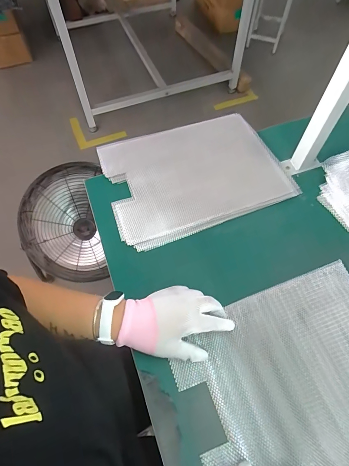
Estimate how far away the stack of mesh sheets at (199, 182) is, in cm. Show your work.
Endpoints: (117, 226), (291, 176)
True size ~ 36.5 cm
Apparent size = sqrt((291 - 117)**2 + (226 - 176)**2) = 181 px
Focal length ~ 290 px
Distance = focal length * true size / apparent size = 290 * 36.5 / 181 = 58.5 cm
